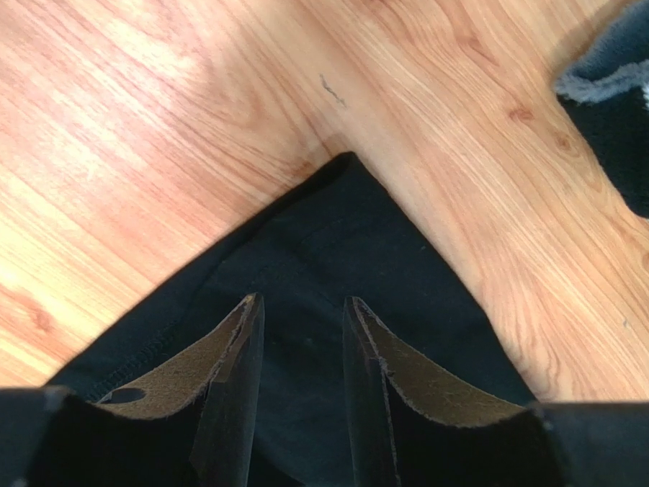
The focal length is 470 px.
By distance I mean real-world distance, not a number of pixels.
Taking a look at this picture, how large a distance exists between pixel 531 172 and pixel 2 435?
0.591ft

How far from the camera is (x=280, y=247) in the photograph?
0.562 feet

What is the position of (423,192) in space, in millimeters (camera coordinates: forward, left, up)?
(173, -36, 19)

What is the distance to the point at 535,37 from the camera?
0.15m

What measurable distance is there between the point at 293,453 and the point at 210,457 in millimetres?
164

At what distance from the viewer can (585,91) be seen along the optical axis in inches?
5.74

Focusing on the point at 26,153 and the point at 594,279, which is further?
the point at 594,279

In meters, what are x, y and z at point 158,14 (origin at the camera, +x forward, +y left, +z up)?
(0.133, 0.048, 0.066)

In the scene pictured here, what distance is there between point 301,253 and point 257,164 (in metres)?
0.04

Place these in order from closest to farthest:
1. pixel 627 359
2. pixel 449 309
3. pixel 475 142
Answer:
1. pixel 475 142
2. pixel 449 309
3. pixel 627 359

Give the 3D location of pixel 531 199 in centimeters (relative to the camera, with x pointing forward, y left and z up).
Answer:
(18.1, -7.9, 1.7)

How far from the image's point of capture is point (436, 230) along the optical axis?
0.18 metres

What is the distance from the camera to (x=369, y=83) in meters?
0.15

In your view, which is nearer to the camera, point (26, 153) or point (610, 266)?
point (26, 153)

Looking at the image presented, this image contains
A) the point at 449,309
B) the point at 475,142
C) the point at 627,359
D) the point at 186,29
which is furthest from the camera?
the point at 627,359

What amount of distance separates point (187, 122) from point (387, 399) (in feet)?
0.37

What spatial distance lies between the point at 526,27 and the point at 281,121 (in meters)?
0.08

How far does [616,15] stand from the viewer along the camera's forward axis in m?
0.15

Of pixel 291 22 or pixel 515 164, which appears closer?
pixel 291 22

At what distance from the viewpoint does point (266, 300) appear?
0.592 feet

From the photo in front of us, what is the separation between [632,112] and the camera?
0.14 m

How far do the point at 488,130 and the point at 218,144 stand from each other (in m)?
0.09

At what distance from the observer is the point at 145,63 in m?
0.14
